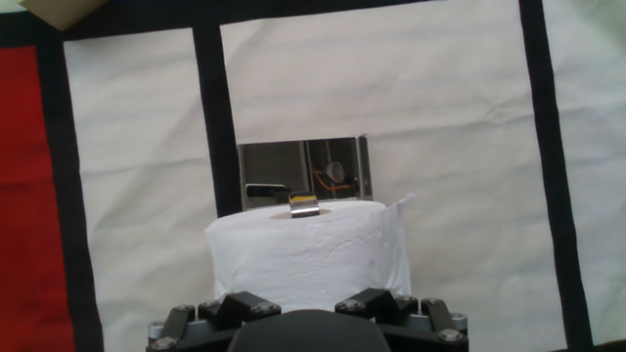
lens-to-roll @ (x=305, y=248) distance:
198 millimetres
distance from camera to point (x=16, y=208):
330 millimetres
point (x=64, y=318) camera depth:
331 millimetres
estimated depth of point (x=283, y=175):
343 millimetres
depth of point (x=81, y=261):
333 millimetres
d(the roll @ (x=305, y=248), point (x=283, y=175)):
150 millimetres
measured depth of point (x=49, y=95):
334 millimetres
